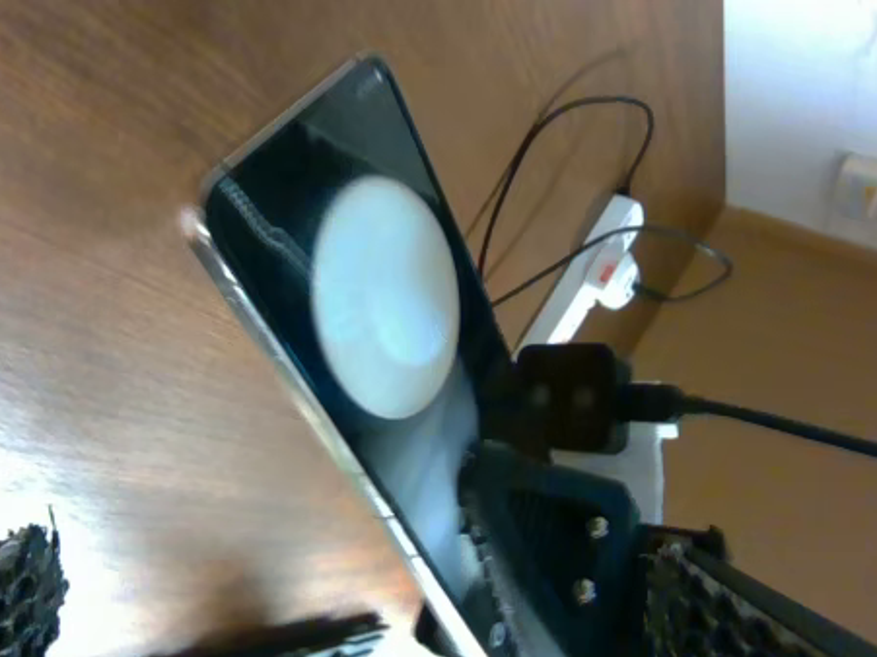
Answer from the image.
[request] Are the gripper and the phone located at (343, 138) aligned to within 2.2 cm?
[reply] no
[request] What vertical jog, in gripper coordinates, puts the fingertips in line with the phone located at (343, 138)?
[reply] 5.4 cm up
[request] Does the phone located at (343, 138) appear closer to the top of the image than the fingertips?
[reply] yes
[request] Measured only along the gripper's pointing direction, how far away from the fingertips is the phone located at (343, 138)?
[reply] 6.8 cm
